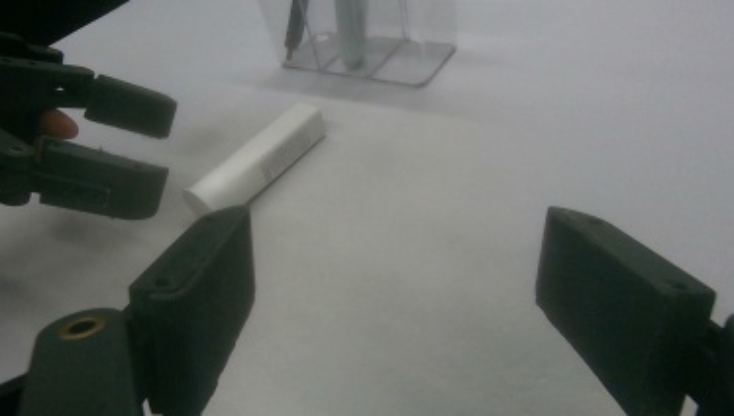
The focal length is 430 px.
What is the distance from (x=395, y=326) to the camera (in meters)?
0.169

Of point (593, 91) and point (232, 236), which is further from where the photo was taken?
point (593, 91)

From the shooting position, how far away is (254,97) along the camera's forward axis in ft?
1.019

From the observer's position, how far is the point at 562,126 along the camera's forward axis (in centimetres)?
23.1

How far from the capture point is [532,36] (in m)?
0.300

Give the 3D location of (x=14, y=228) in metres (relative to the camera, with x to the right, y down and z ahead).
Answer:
(-0.215, 0.013, 0.254)

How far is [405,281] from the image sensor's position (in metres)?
0.182

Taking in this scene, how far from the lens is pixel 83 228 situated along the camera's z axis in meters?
0.242

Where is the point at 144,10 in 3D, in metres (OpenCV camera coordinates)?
(-0.263, -0.233, 0.491)

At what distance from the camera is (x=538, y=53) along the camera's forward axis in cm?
28.3

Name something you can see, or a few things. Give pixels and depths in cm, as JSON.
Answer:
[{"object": "tube", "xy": [260, 157], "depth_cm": 22.5}]

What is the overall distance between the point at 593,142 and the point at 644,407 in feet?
0.579

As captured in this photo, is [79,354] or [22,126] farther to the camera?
[22,126]

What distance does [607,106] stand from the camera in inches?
9.27

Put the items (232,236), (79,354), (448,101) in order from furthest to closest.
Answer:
1. (448,101)
2. (232,236)
3. (79,354)

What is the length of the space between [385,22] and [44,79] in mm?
182

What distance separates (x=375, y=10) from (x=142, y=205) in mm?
175

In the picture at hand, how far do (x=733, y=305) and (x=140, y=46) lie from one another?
1.595 ft
